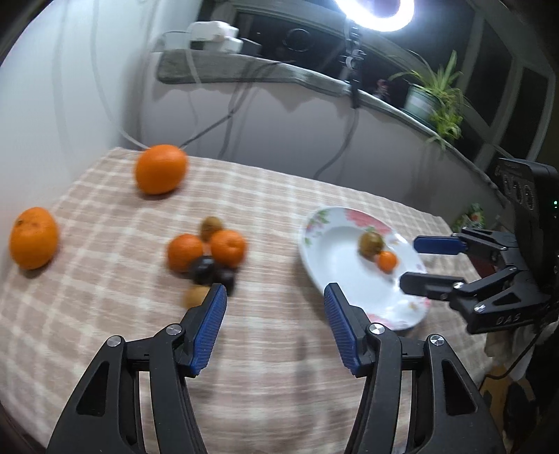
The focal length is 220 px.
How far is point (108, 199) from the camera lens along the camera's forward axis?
0.729 ft

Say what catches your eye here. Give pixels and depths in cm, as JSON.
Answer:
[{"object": "brown fruit", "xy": [195, 296], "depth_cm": 15.2}, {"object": "small tangerine", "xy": [387, 261], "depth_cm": 24.4}, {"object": "potted plant", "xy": [433, 94], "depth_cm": 39.0}, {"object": "large orange", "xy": [160, 168], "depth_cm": 22.7}]

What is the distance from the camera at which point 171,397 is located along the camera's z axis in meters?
0.043

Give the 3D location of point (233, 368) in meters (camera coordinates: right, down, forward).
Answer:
(-0.032, 0.104, 0.138)

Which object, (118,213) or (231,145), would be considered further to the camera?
(231,145)

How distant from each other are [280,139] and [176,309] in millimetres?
441

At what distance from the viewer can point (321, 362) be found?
0.157m

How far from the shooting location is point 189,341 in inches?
2.80

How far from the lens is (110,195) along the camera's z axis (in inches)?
8.99

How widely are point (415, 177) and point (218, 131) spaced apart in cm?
59.1

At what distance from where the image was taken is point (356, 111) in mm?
430

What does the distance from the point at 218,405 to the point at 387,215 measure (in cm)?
40.1

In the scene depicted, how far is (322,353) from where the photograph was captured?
0.163 meters

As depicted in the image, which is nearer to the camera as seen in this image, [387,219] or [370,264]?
[370,264]

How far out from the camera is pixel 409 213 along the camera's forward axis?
423 mm

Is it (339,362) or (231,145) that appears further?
(231,145)

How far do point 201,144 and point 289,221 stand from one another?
34.0 centimetres

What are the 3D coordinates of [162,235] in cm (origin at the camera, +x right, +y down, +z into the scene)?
(-12.3, 0.3, 21.2)
